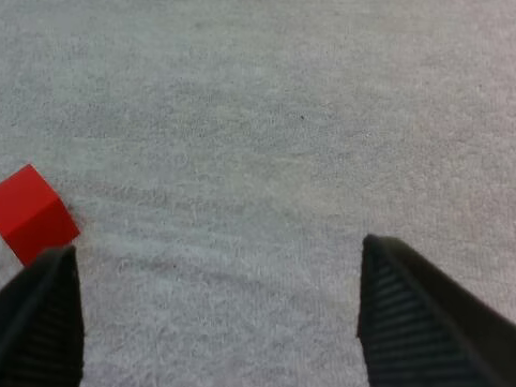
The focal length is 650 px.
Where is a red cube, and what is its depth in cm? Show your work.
Location: (27, 210)
Edge pixels: (2, 236), (58, 195)
Size in the image = √((58 - 2)² + (236 - 195)²) = 69 px
Physical size ≈ 3.8 cm
Distance = focal length · physical size / size in the image = 650 · 3.8 / 69 = 35.8 cm
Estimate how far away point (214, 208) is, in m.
0.403
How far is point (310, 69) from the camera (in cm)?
47.7
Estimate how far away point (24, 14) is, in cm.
58.5
